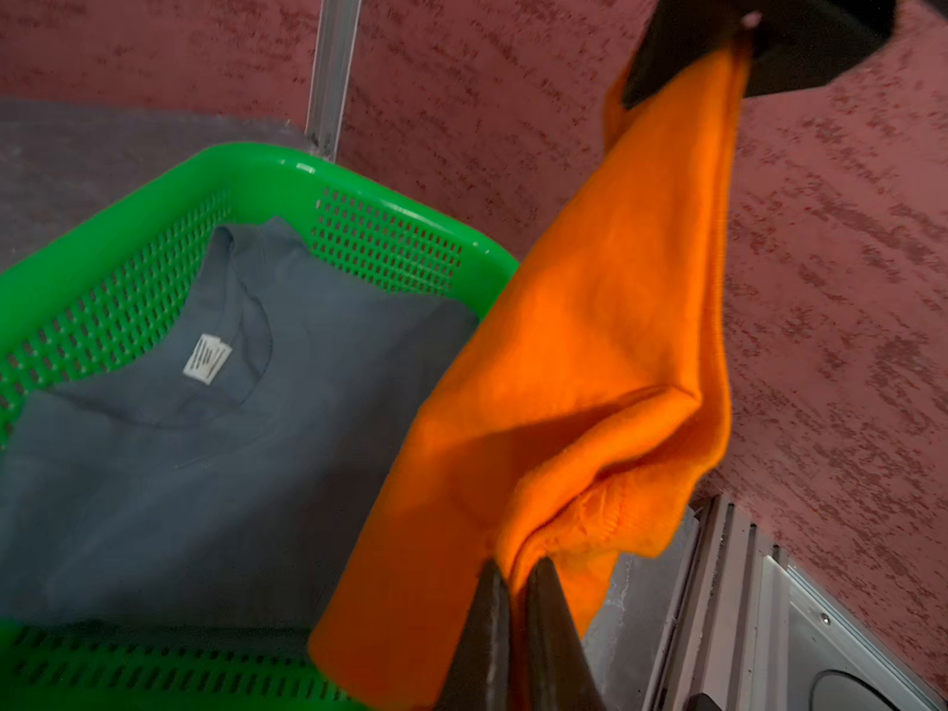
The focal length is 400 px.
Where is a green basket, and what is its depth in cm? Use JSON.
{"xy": [85, 304], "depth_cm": 19.3}
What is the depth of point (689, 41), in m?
0.12
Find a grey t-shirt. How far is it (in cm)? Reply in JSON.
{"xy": [176, 502], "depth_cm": 20.7}
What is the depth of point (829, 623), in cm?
39.6
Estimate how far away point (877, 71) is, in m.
0.29
